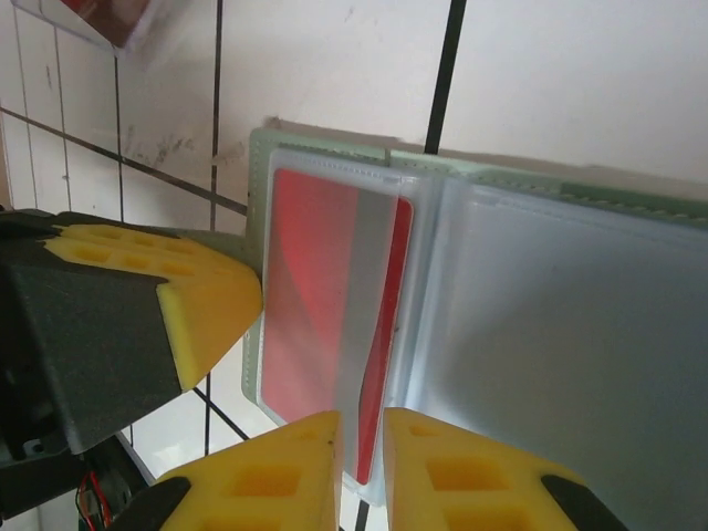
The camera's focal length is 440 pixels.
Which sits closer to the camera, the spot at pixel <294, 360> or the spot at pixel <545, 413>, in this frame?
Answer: The closer one is the spot at pixel <545, 413>.
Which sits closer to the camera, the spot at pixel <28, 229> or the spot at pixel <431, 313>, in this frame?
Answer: The closer one is the spot at pixel <431, 313>.
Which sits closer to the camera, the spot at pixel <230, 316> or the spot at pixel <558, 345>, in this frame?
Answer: The closer one is the spot at pixel <558, 345>.
